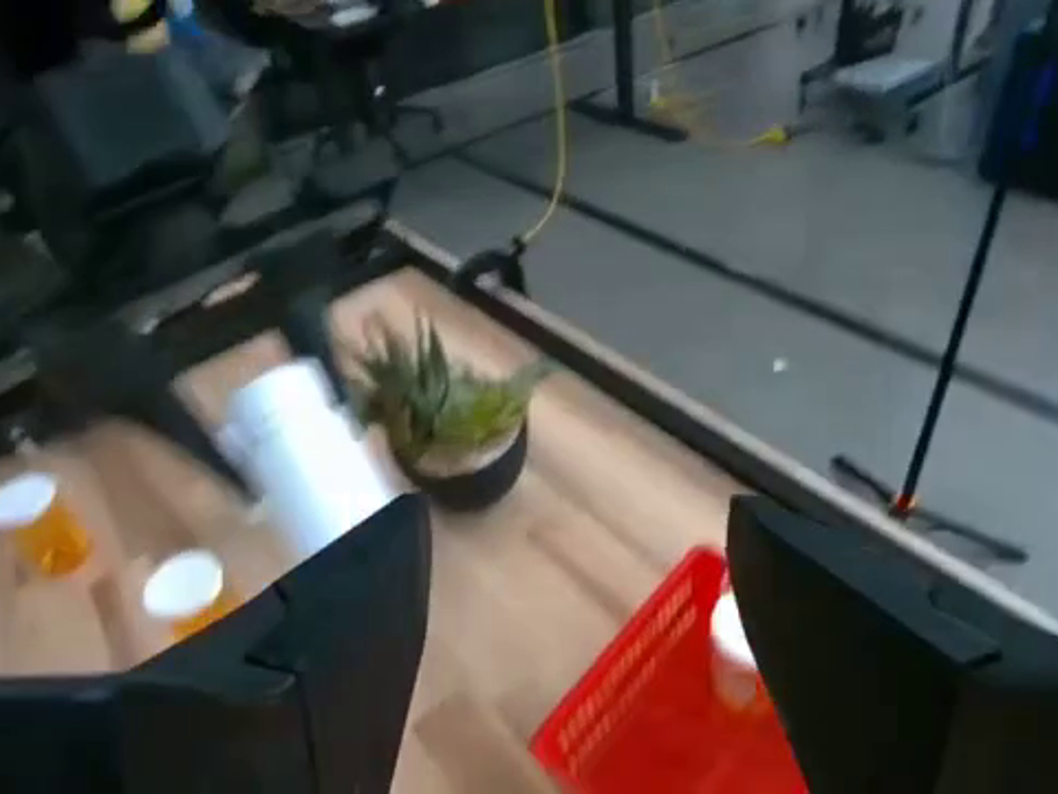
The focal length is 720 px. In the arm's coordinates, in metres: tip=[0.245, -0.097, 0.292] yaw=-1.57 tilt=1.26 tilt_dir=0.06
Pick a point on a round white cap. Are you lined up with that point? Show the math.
Round white cap: pixel (184, 585)
Where the gripper would land if lowered vertically: below the picture
Offset right in the picture: about -0.256 m
Offset up in the picture: about 0.185 m
Picture right, in the arm's axes = (cos(yaw), sin(yaw)) = (cos(-1.57), sin(-1.57)) = (0.001, -1.000)
Picture up, in the arm's axes = (-sin(yaw), cos(yaw)) = (1.000, 0.001)
Move = offset right * picture right + offset up * picture up = -0.256 * (0.001, -1.000) + 0.185 * (1.000, 0.001) = (0.185, 0.256) m
New position = tip + move = (0.245, -0.097) + (0.185, 0.256) = (0.430, 0.159) m
Length of the move = sqrt(0.185^2 + 0.256^2) = 0.316 m
Lined up (within 0.02 m)? 0.316 >= 0.02, so no
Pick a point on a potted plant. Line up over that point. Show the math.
Potted plant: pixel (452, 411)
Where the gripper would land if lowered vertically: below the picture
Offset right in the picture: about -0.100 m
Offset up in the picture: about 0.307 m
Picture right, in the arm's axes = (cos(yaw), sin(yaw)) = (cos(-1.57), sin(-1.57)) = (0.001, -1.000)
Picture up, in the arm's axes = (-sin(yaw), cos(yaw)) = (1.000, 0.001)
Move = offset right * picture right + offset up * picture up = -0.100 * (0.001, -1.000) + 0.307 * (1.000, 0.001) = (0.307, 0.100) m
New position = tip + move = (0.245, -0.097) + (0.307, 0.100) = (0.552, 0.003) m
Length of the move = sqrt(0.307^2 + 0.100^2) = 0.323 m
Lined up before the move (within 0.02 m)? 0.323 >= 0.02, so no
